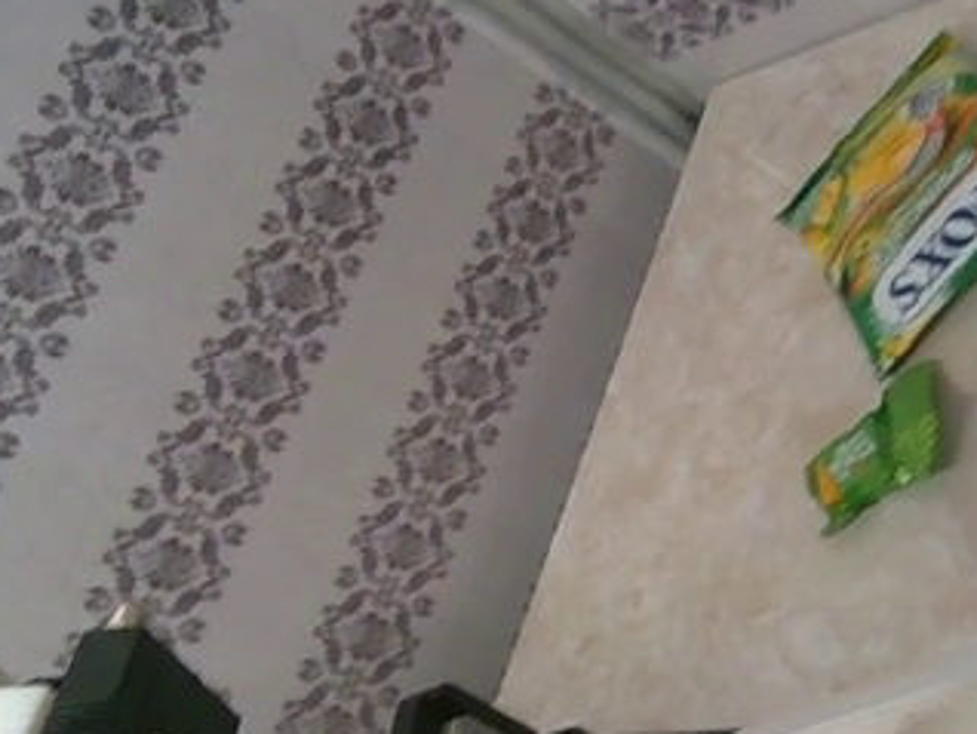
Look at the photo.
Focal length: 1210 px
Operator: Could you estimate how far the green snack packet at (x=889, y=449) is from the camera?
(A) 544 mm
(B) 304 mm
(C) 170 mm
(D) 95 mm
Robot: A
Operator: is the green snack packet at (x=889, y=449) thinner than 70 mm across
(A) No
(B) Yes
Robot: B
